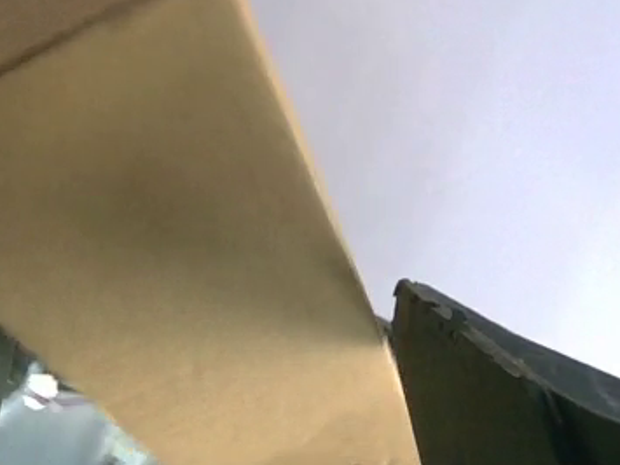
**What's the depth of the spot at pixel (502, 46) in this frame in inches? Reply in plain English.**
Looking through the camera, the spot at pixel (502, 46) is about 32.2 inches away.

**Give the range difference of the spot at pixel (334, 320) relative to the paper box located at (114, 179). [inches] Reply in plain English.**
The distance from the camera to the spot at pixel (334, 320) exceeds that to the paper box located at (114, 179) by 1.6 inches.

**Along the viewing direction, how far away is the spot at pixel (563, 175) in inches? Reply in plain English.**
In this image, the depth of the spot at pixel (563, 175) is roughly 33.1 inches.

**Give me the depth of the spot at pixel (268, 201). [inches] Reply in plain English.**
The range from the camera to the spot at pixel (268, 201) is 4.3 inches.

**The spot at pixel (526, 460) — depth in inches? Reply in plain English.**
The depth of the spot at pixel (526, 460) is 3.4 inches.

**The spot at pixel (563, 175) and the paper box located at (114, 179): distance in inches? Reply in plain English.**
The distance of the spot at pixel (563, 175) from the paper box located at (114, 179) is about 31.9 inches.

**How far is the spot at pixel (502, 46) away from the spot at pixel (334, 320) in inches? Reply in plain English.**
As the crow flies, the spot at pixel (502, 46) to the spot at pixel (334, 320) is 29.5 inches.

